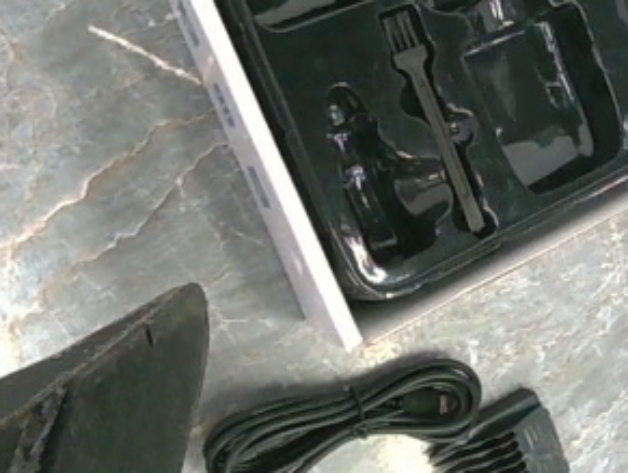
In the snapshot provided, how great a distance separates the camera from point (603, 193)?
0.303 meters

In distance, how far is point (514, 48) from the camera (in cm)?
30.3

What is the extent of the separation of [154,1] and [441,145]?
0.387 feet

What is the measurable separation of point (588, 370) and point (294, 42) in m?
0.200

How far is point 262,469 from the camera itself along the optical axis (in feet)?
1.056

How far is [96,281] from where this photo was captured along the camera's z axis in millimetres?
316

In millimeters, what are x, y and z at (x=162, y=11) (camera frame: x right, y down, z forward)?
(-54, -82, 316)

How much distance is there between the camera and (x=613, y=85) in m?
0.306

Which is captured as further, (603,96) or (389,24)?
(603,96)

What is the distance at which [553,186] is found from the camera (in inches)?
11.94

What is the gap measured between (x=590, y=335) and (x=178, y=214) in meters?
0.185

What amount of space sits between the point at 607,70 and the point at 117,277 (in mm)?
195

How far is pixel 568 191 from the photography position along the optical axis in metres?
0.300

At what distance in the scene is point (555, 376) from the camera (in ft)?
1.190

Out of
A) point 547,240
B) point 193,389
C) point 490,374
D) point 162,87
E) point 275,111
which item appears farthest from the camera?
point 490,374

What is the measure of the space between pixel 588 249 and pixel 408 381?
102 mm

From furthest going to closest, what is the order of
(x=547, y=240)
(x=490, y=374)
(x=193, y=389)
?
(x=490, y=374) > (x=547, y=240) > (x=193, y=389)

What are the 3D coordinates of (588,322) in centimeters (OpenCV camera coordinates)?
(12.1, 3.9, 36.5)

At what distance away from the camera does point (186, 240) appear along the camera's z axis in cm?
32.3

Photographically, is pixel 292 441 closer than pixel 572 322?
Yes

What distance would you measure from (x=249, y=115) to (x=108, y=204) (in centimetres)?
7.8

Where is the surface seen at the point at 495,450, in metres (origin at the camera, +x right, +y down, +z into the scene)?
(0.075, 0.088, 0.346)

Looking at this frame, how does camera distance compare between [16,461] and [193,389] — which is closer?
[16,461]
